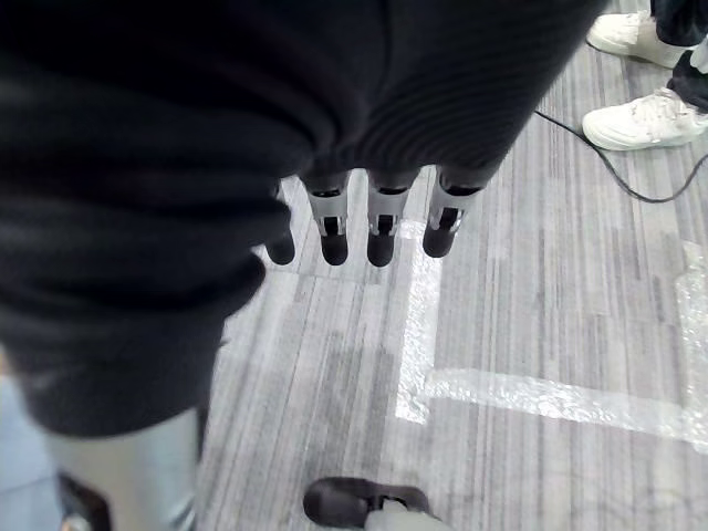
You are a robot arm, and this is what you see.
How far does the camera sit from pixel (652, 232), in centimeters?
65.5 cm.

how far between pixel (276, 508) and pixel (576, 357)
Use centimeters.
54.0 cm.

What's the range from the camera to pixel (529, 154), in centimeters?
73.3 cm.

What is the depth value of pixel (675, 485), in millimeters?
514 mm.

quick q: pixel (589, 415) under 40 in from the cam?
Yes.

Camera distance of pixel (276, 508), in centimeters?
53.1 cm.

